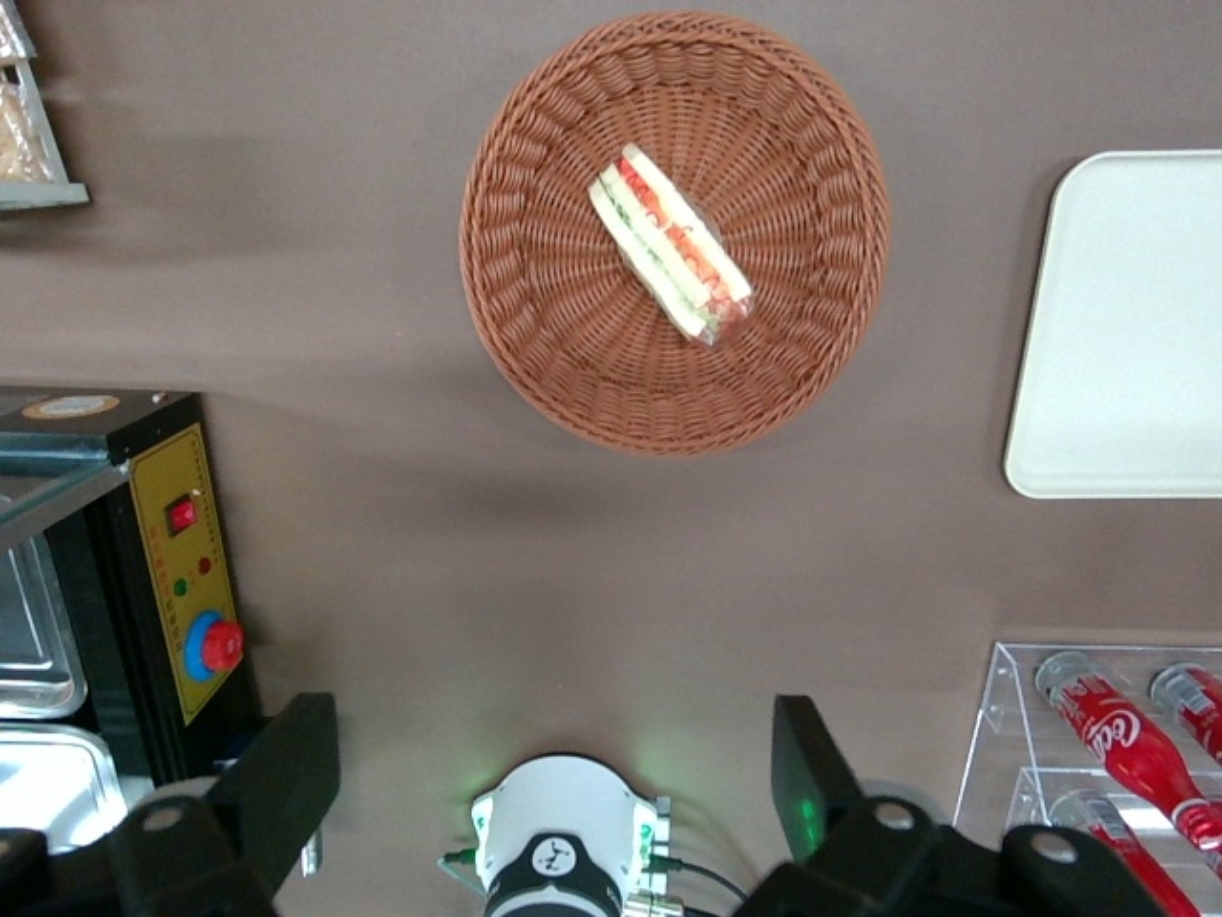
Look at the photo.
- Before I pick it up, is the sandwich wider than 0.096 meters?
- no
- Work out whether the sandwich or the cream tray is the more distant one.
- The cream tray is farther.
